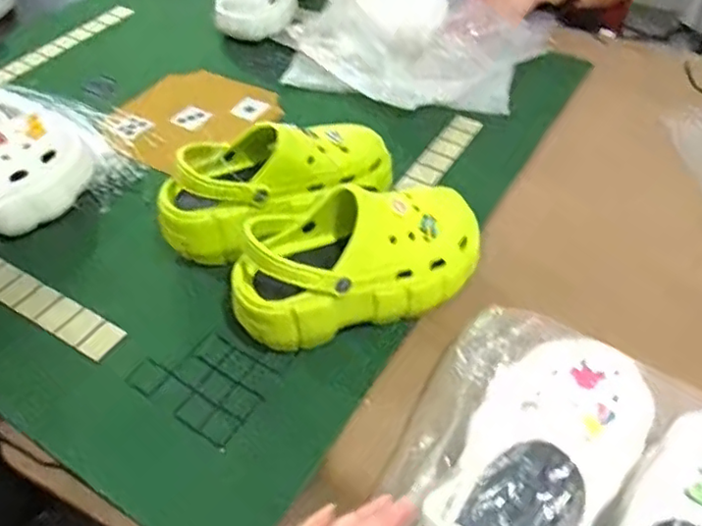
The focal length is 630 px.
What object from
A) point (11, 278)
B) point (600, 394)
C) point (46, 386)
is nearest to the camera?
point (600, 394)

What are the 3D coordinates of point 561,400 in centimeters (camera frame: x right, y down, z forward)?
(15.7, 10.3, 46.9)

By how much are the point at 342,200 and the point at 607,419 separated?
0.978 ft

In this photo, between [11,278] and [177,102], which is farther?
[177,102]

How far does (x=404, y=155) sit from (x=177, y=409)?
452 mm

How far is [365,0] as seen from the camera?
2.923 ft

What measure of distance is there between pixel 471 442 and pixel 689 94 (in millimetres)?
636

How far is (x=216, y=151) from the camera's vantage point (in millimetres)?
645

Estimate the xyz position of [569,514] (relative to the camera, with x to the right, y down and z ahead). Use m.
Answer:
(0.137, 0.157, 0.393)

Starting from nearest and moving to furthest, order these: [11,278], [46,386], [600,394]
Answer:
1. [600,394]
2. [46,386]
3. [11,278]

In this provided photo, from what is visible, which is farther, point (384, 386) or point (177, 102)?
point (177, 102)

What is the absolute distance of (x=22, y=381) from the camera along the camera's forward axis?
571 millimetres

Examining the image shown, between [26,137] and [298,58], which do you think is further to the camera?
[298,58]

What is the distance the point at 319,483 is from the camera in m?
0.525

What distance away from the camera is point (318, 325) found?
0.579 metres

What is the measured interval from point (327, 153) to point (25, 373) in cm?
35.4

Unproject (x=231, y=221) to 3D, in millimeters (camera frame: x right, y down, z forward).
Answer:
(-118, -41, 622)

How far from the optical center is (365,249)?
0.559 metres

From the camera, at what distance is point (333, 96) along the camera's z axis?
2.838 feet

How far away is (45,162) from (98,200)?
7.5 cm

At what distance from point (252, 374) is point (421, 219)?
213 mm

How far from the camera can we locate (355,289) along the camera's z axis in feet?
1.855

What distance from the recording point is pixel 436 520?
399 millimetres
